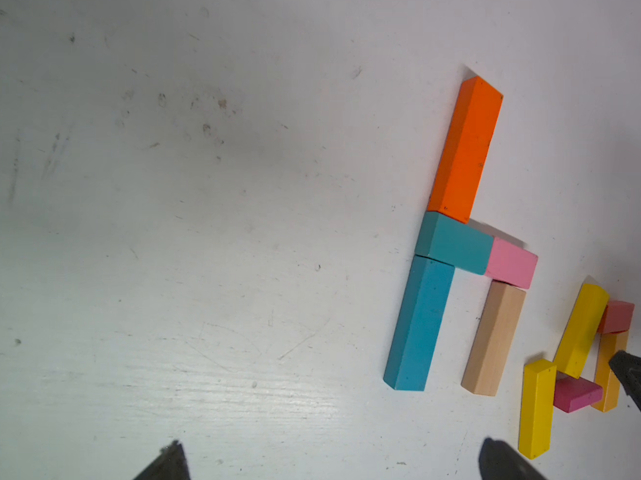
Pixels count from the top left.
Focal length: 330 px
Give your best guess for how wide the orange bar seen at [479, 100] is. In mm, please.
approximately 31mm

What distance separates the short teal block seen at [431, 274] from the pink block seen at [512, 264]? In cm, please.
approximately 8.4cm

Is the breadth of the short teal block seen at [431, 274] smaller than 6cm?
yes

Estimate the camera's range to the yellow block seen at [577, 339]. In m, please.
approximately 0.328m

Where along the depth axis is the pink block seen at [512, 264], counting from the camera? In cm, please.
approximately 26.3cm

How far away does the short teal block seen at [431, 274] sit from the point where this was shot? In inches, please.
approximately 9.0in

